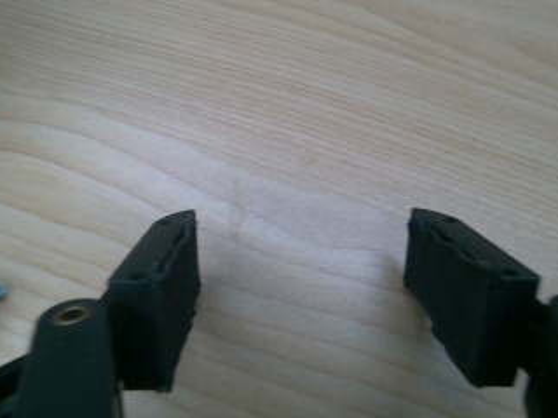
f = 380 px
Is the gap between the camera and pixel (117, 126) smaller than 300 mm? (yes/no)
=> yes
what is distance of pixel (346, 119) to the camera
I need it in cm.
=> That's 14 cm.
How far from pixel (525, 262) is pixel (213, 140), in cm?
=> Somewhere around 11 cm.
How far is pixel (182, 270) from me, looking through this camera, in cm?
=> 8 cm or so.
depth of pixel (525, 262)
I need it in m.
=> Looks like 0.11 m.
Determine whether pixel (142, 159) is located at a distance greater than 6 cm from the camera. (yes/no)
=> yes
